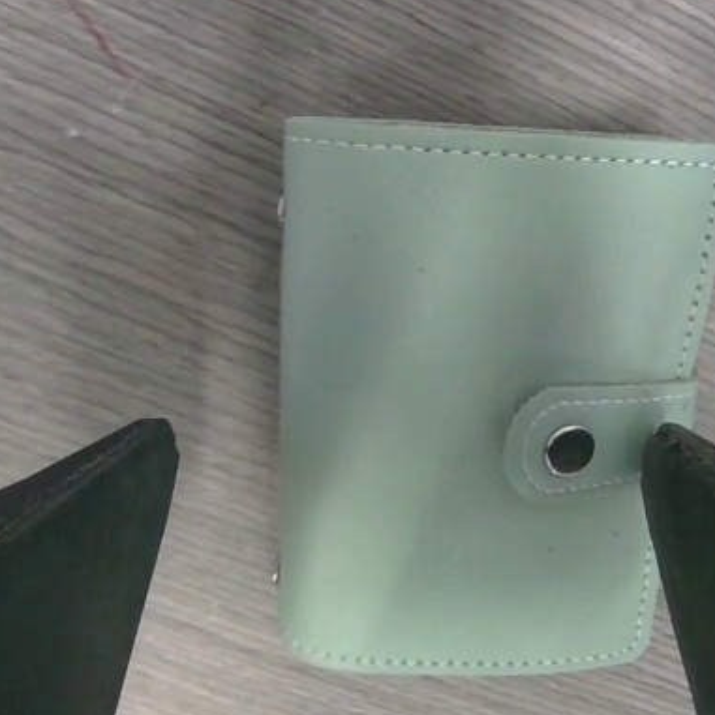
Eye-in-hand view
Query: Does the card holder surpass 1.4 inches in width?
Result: Yes
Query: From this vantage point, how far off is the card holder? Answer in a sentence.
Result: Looking through the camera, the card holder is about 5.3 inches away.
